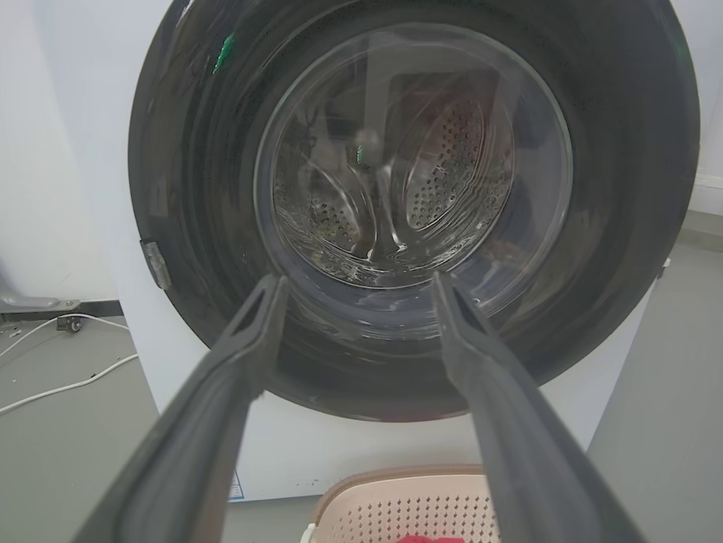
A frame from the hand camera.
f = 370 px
The scene depth at the door near (203, 150) is 0.309 meters.
The camera's distance to point (285, 194) comes out to 0.379 meters.
In camera coordinates, point (196, 326) has a depth of 0.372 meters.
Depth-wise, point (20, 170) exceeds point (563, 84) by 0.571 meters.
Depth-wise, of point (650, 361) and point (300, 320), the nearer is point (300, 320).
The camera is separated from point (46, 107) by 0.802 meters.
